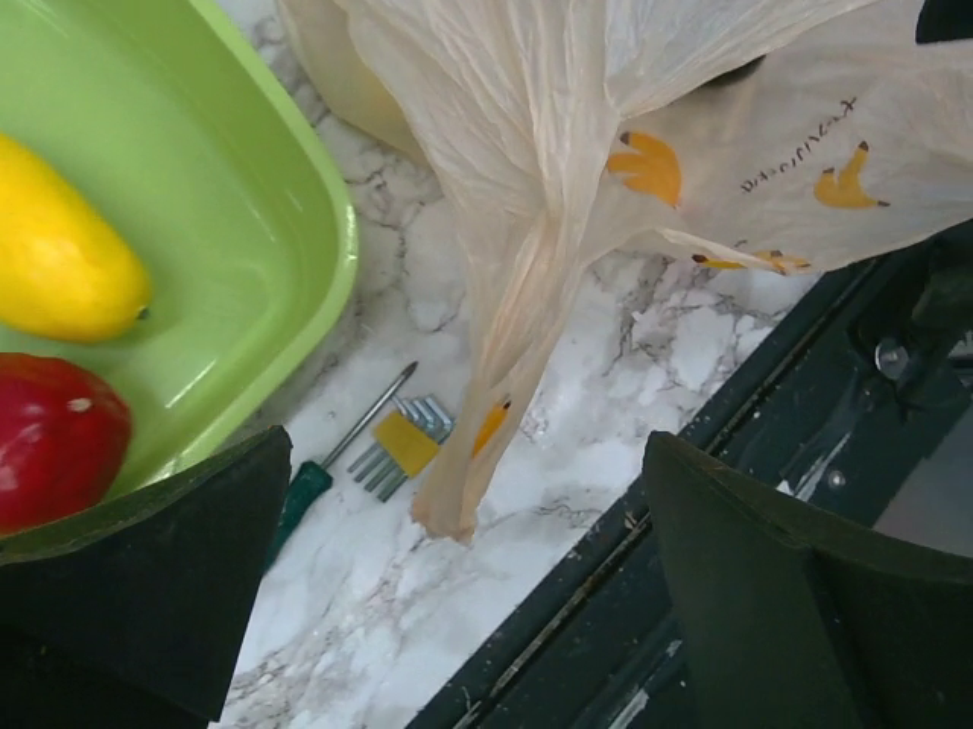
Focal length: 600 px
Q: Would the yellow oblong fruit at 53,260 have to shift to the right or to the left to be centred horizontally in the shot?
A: Right
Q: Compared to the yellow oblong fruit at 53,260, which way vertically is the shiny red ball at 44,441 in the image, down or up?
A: Down
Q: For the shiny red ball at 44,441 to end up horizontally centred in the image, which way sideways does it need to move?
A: Right
